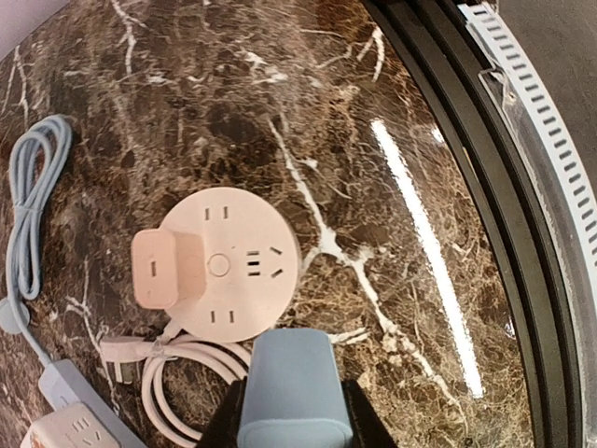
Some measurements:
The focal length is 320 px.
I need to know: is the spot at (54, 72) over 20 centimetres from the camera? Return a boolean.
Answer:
True
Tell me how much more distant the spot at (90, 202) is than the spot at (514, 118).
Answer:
My estimate is 4.0 centimetres.
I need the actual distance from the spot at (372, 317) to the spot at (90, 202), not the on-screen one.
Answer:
Roughly 25.1 centimetres.
